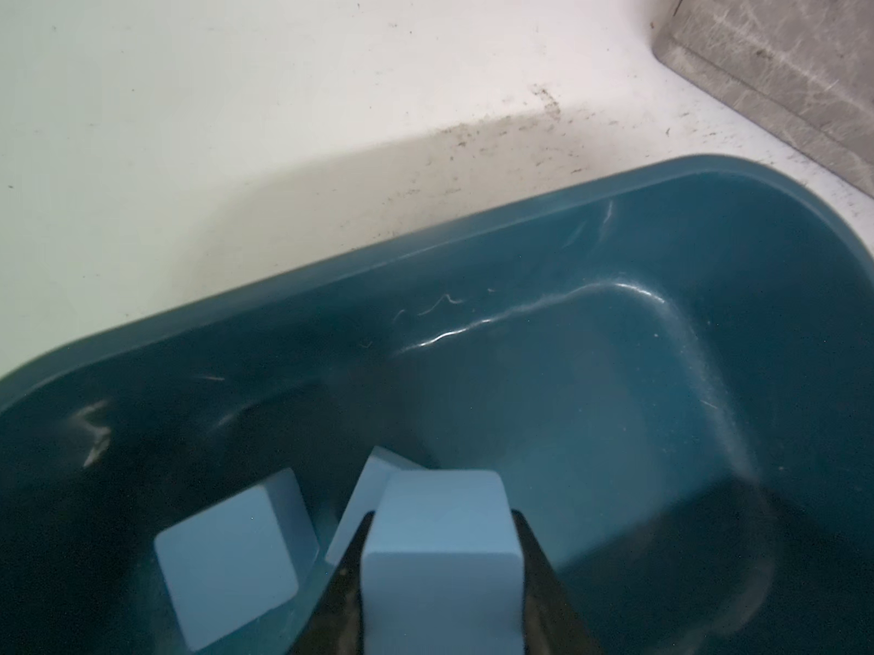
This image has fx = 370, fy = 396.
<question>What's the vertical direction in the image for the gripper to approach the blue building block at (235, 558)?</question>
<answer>down</answer>
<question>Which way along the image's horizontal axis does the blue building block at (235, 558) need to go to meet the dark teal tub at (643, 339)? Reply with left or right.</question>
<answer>right</answer>
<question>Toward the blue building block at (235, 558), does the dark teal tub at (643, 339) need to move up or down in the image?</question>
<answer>down</answer>
